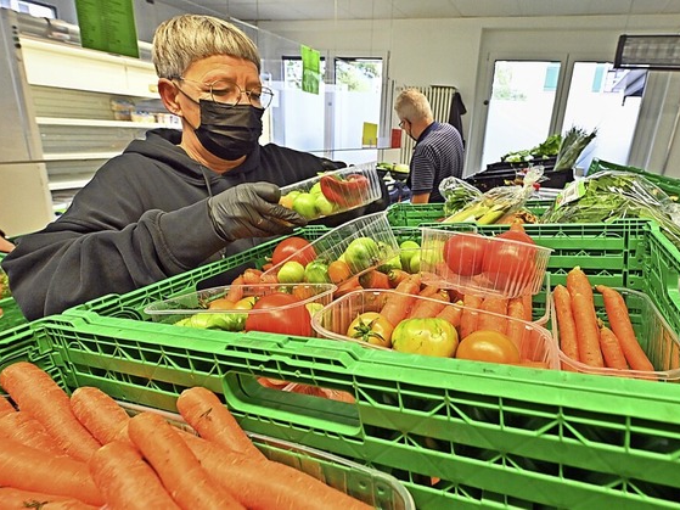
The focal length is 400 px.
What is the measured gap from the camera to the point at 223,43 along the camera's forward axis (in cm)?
117

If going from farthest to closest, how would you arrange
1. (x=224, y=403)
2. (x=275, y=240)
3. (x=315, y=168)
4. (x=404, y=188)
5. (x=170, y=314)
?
(x=404, y=188), (x=315, y=168), (x=275, y=240), (x=170, y=314), (x=224, y=403)

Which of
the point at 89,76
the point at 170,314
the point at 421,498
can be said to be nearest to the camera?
the point at 421,498

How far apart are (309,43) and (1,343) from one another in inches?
252

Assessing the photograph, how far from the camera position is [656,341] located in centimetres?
73

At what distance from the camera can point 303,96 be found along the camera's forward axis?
543 centimetres

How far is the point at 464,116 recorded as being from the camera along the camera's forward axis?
5463 mm

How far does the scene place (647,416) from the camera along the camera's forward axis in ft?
1.05

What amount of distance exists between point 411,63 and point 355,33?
3.13ft

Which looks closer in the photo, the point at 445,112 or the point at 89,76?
the point at 89,76

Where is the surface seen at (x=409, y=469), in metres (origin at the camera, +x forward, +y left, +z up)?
(0.43, -0.07, -0.23)

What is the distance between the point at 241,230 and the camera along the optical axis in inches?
35.0

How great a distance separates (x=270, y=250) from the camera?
1.17 metres

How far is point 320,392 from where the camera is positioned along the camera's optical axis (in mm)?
567

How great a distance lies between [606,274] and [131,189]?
1.28 metres

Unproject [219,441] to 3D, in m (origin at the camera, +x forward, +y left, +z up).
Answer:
(0.50, 0.15, -0.23)

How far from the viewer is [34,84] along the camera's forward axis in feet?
9.41

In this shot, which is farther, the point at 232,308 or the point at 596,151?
the point at 596,151

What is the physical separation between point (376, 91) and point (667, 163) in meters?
3.84

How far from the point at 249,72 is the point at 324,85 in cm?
500

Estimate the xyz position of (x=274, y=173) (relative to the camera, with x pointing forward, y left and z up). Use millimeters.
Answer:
(1561, 257, 319)

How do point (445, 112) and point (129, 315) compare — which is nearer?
point (129, 315)

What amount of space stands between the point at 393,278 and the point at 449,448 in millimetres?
565
